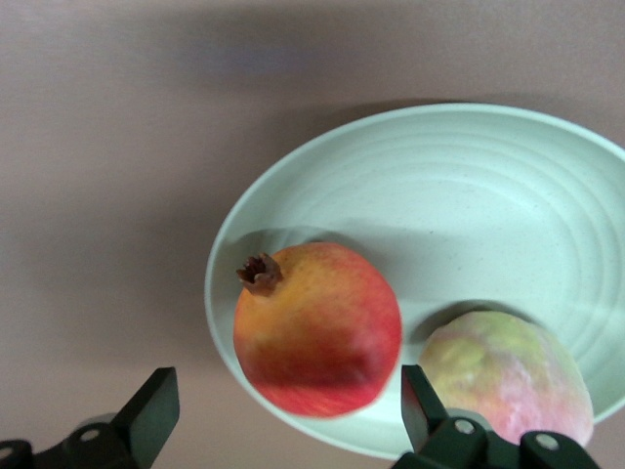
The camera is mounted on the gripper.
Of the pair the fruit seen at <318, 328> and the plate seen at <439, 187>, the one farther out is the plate.
